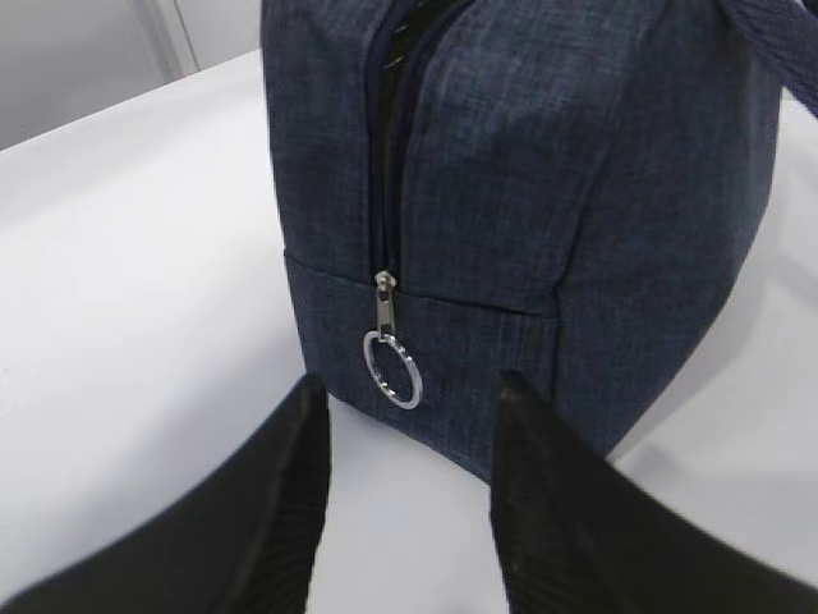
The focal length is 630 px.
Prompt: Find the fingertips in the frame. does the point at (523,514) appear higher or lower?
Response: lower

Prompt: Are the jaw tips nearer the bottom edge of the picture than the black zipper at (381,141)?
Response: yes

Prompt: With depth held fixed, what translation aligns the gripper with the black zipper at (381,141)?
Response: 0.2 inches to the left and 1.4 inches up

